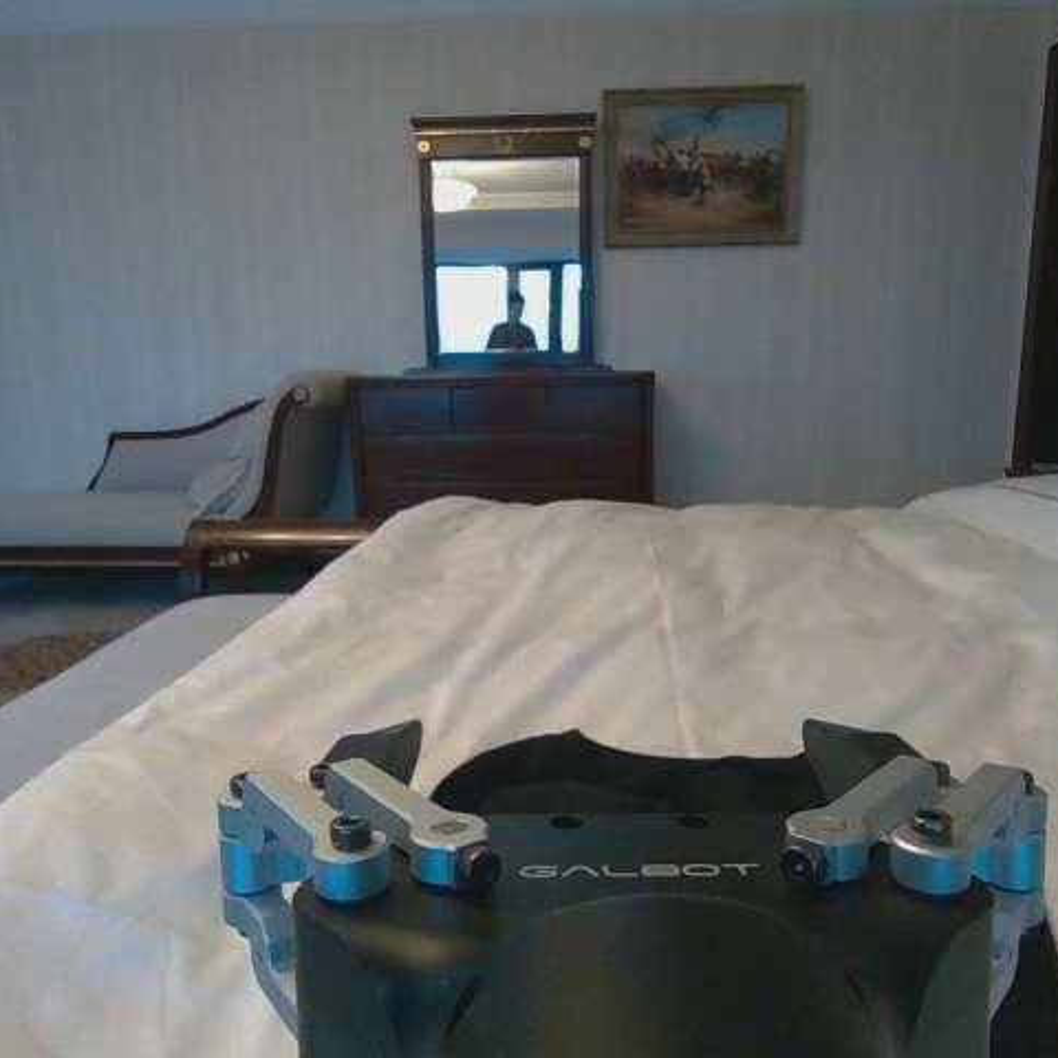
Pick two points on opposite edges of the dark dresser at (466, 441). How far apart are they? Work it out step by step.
Real size ≈ 112.5 cm
Edges: (353, 448), (650, 431)
Size in the image = √((650 − 353)² + (448 − 431)²) = 297 px
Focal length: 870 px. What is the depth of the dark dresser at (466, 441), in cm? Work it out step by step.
Distance from the camera = focal length × real size ÷ size in the image = 870 × 112.5 ÷ 297 = 329.5 cm
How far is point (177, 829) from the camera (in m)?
0.535
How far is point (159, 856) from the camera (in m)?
0.506
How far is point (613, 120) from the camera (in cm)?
347.8
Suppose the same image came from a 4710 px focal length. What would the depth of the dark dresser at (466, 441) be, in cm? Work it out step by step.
Distance from the camera = focal length × real size ÷ size in the image = 4710 × 112.5 ÷ 297 = 1784.1 cm
